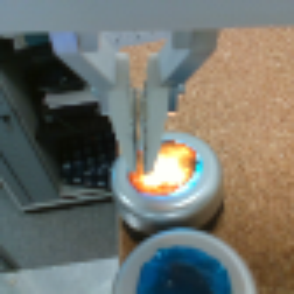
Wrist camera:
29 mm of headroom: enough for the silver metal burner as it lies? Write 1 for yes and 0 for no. 0
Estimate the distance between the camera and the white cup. 178 mm
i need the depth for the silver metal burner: 201 mm
